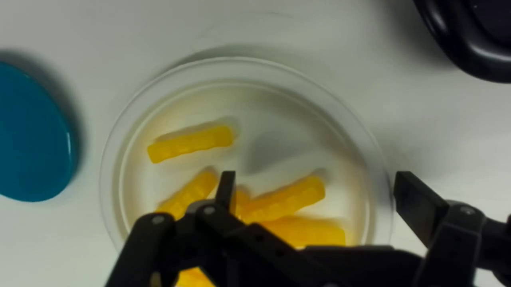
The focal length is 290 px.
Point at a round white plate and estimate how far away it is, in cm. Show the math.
Location: (302, 136)
Edge pixels: (103, 155), (378, 149)
Apparent span = √((378 − 103)² + (155 − 149)²) = 275 px
Actual span ≈ 16.4 cm
Distance = focal length × actual span / apparent span = 290 × 16.4 / 275 = 17.3 cm
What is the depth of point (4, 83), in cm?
18.3
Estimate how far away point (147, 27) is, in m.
0.17
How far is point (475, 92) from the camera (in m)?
0.15
